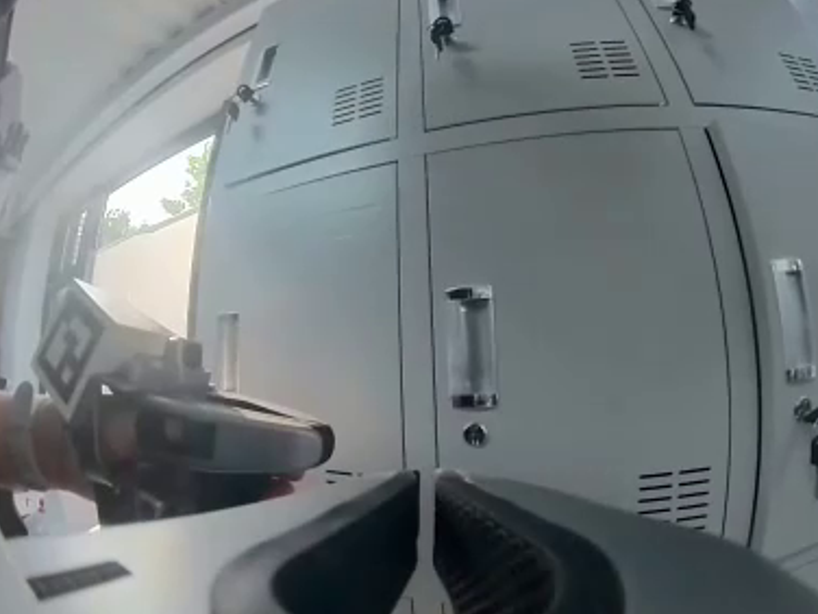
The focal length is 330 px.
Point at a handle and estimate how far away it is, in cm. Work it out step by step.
Pixel: (473, 347)
Endpoints: (469, 285), (473, 407)
Apparent size = √((473 - 469)² + (407 - 285)²) = 122 px
True size ≈ 10.8 cm
Distance from the camera = focal length · true size / apparent size = 330 · 10.8 / 122 = 29.2 cm
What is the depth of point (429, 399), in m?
0.29
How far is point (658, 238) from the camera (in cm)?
25.5
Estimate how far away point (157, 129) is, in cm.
156.9
